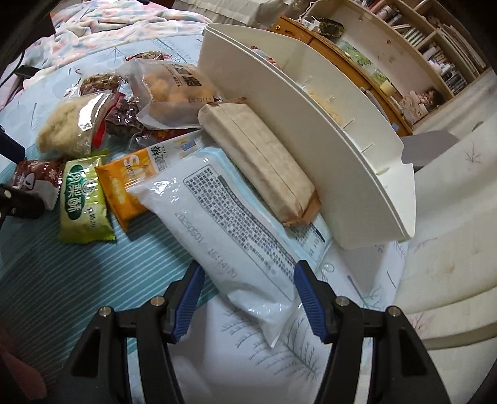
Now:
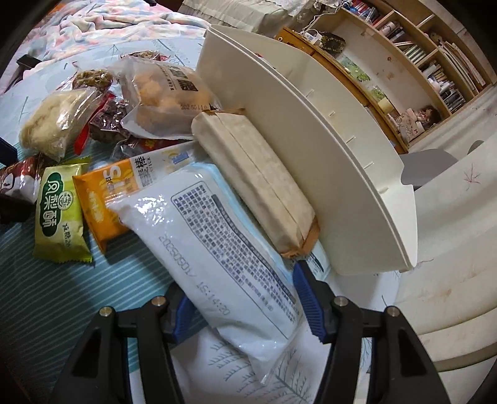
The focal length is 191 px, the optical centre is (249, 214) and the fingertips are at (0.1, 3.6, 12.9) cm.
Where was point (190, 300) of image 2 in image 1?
[202, 267]
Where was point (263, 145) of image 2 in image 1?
[264, 129]
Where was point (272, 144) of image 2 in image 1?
[272, 128]
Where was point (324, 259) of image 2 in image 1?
[325, 231]
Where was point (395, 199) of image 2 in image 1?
[395, 177]
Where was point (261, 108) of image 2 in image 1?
[260, 97]
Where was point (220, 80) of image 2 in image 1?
[221, 74]
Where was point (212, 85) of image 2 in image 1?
[214, 79]
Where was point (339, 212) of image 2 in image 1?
[336, 186]
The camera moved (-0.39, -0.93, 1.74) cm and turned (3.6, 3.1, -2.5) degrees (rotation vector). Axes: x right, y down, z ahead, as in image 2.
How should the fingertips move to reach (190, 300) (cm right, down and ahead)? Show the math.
Match in image 1: (202, 267)
Lens distortion: too large to triangulate
Depth ≈ 8.6 cm
Right of the camera ≈ -2.9 cm
Down from the camera ≈ 4.3 cm
From the fingertips = (right, down, depth) − fingertips = (-2.9, 4.3, 8.6) − (0.1, 3.6, 12.9) = (-3.0, 0.7, -4.3) cm
Between the fingers? maybe
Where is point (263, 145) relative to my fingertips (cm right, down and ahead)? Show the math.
Match in image 1: (264, 129)
Lens distortion: small
Without the rotation = (264, 129) rotated by (-3.6, -3.1, 2.5) degrees = (257, 144)
Parallax in x = 257 − 263 = -6 px, too small to triangulate
Depth ≈ 13.7 cm
Right of the camera ≈ 1.1 cm
Down from the camera ≈ -5.2 cm
From the fingertips = (right, down, depth) − fingertips = (1.1, -5.2, 13.7) − (0.1, 3.6, 12.9) = (1.0, -8.8, 0.8) cm
Between the fingers? no
